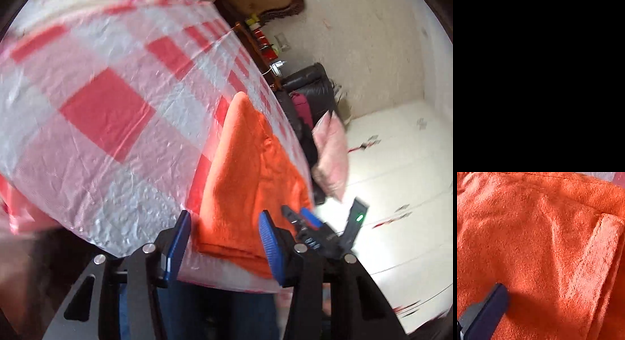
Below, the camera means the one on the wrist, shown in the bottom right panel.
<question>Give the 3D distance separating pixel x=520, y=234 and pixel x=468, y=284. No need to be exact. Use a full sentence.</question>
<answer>Pixel x=520, y=234 and pixel x=468, y=284 sit about 5 centimetres from each other.</answer>
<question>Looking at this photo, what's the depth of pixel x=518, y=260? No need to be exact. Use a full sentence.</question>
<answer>By my estimate, pixel x=518, y=260 is 13 centimetres from the camera.</answer>
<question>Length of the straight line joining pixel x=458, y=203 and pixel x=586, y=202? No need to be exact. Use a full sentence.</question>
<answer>The Euclidean distance from pixel x=458, y=203 to pixel x=586, y=202 measures 11 centimetres.</answer>
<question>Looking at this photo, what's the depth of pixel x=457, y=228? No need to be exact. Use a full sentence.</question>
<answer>Pixel x=457, y=228 lies at roughly 14 centimetres from the camera.</answer>
